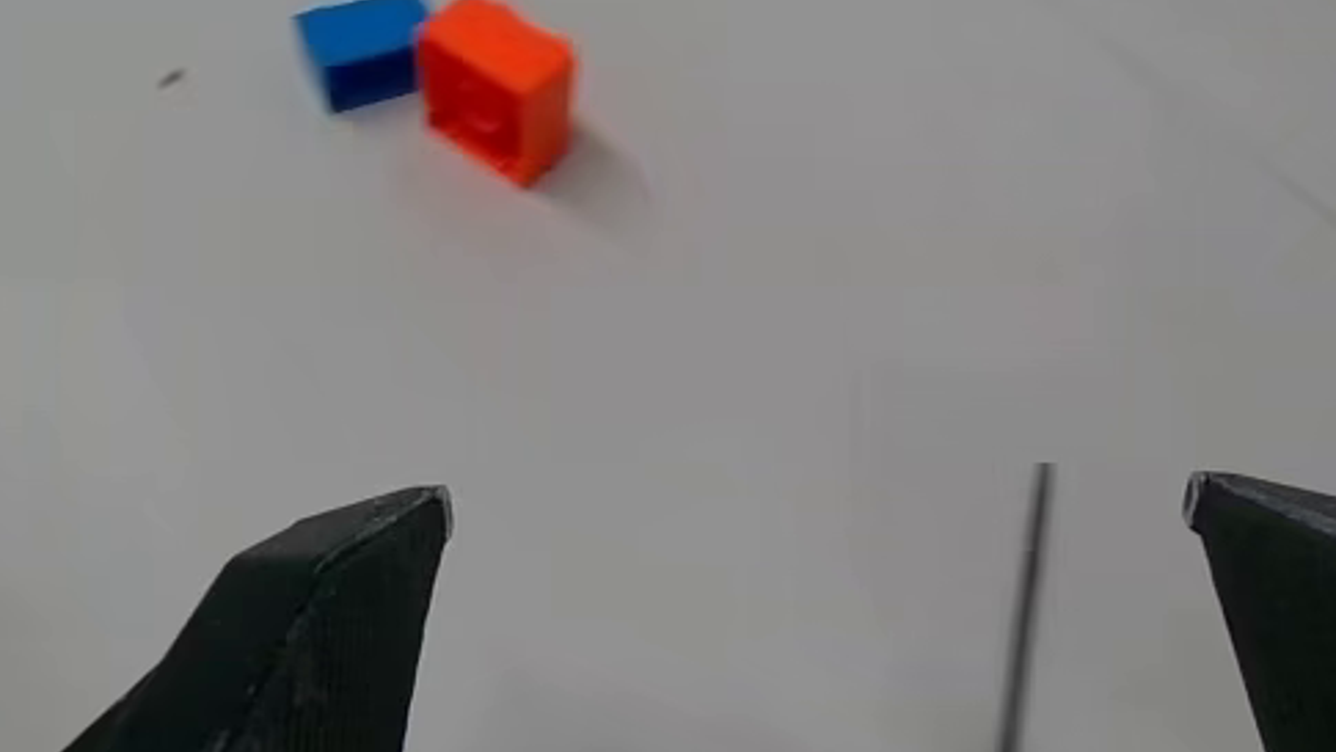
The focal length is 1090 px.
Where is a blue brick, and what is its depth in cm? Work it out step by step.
Pixel: (362, 39)
Endpoints: (357, 0), (384, 98)
Size in pixels = sqrt((384 - 357)^2 + (98 - 0)^2) = 102 px
Real size ≈ 2.4 cm
Distance from the camera = focal length * real size / size in pixels = 1090 * 2.4 / 102 = 25.6 cm
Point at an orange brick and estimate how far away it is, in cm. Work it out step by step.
Pixel: (497, 75)
Endpoints: (416, 36), (569, 129)
Size in pixels = sqrt((569 - 416)^2 + (129 - 36)^2) = 179 px
Real size ≈ 3.9 cm
Distance from the camera = focal length * real size / size in pixels = 1090 * 3.9 / 179 = 23.7 cm
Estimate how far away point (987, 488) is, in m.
0.238
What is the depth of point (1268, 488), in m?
0.095
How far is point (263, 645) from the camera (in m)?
0.067
